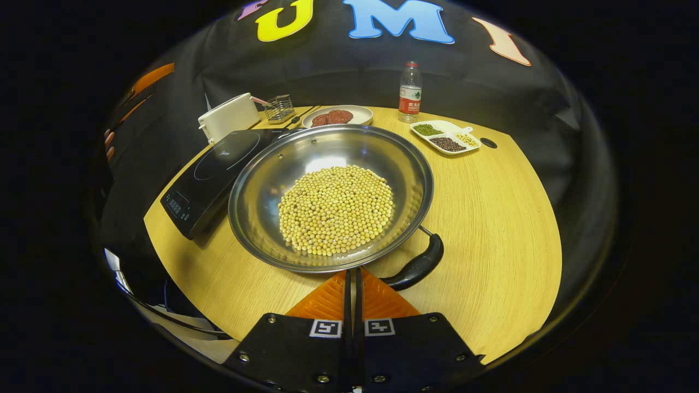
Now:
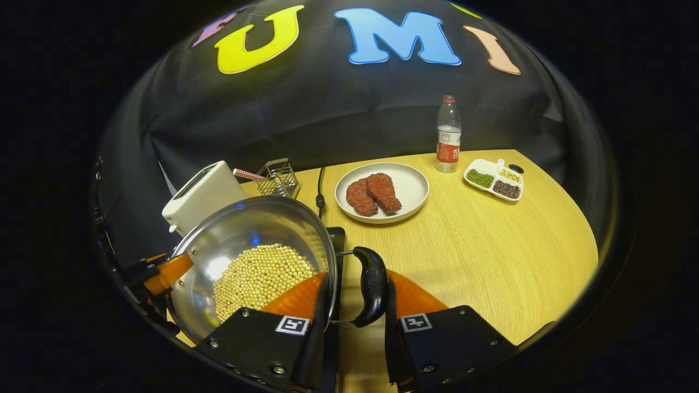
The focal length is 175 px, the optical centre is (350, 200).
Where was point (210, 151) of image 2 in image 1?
[244, 88]
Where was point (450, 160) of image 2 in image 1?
[405, 111]
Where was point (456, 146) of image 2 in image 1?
[412, 100]
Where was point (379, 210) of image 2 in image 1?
hidden
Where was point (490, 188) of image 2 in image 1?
[428, 136]
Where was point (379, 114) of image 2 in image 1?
[366, 73]
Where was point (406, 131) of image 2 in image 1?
[387, 89]
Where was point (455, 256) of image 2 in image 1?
hidden
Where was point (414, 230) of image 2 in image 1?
hidden
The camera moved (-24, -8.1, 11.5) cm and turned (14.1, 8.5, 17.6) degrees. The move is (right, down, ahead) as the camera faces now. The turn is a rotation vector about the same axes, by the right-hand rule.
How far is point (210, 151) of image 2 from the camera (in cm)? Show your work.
Same point in image 1: (244, 88)
Lens distortion: too large to triangulate
Estimated depth ≈ 48.7 cm
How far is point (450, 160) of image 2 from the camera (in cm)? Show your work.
Same point in image 1: (405, 111)
Lens distortion: too large to triangulate
Estimated depth ≈ 38.8 cm
